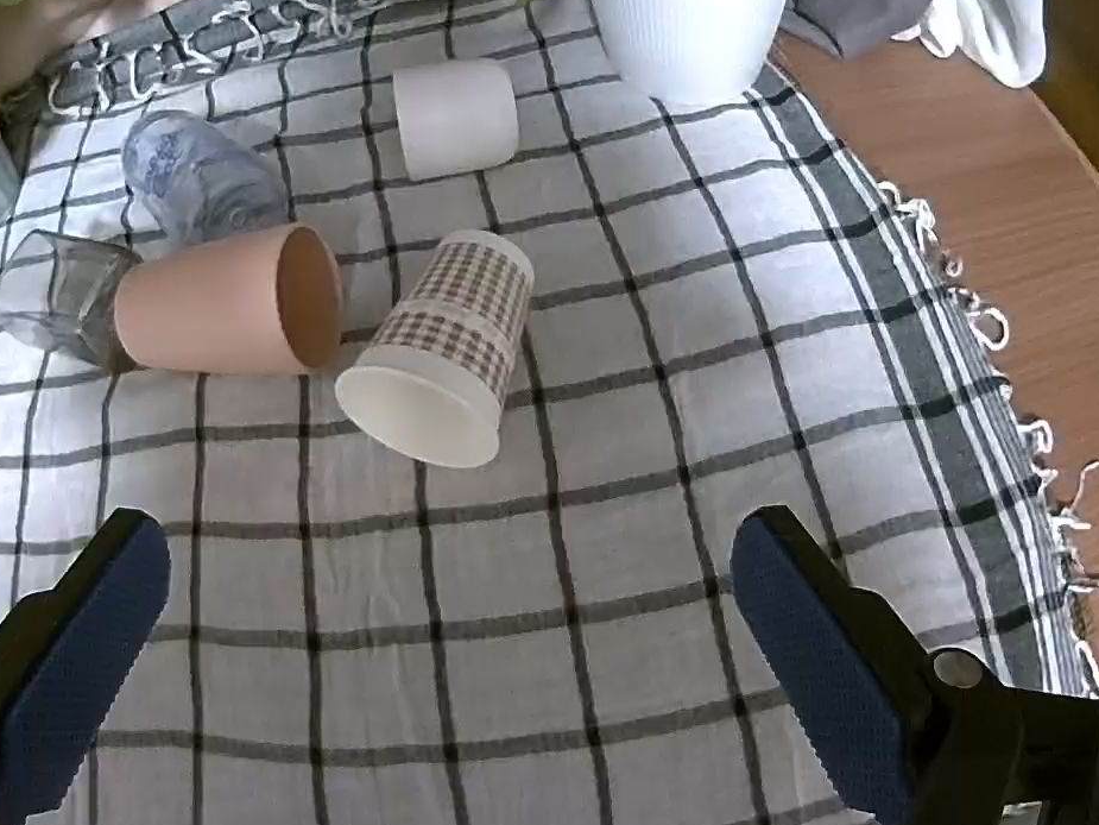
The location of the checked cloth at x=422, y=718: how do I move the white cup at x=454, y=106 there, using the camera's left/right, up/down and forward/back? [inches]
Answer:
Left: 0.6 inches / down: 11.0 inches / back: 4.7 inches.
Hey, can you tell me if the white cup at x=454, y=106 is narrower than 1.9 inches?
Answer:
No.
Assess: is the patterned paper cup at x=422, y=391 narrow enough for a finger spread of 1 inch?
Answer:
No.
Up or down in the image: which way must the patterned paper cup at x=422, y=391 move to reach the checked cloth at x=422, y=718?
Answer:
Down.
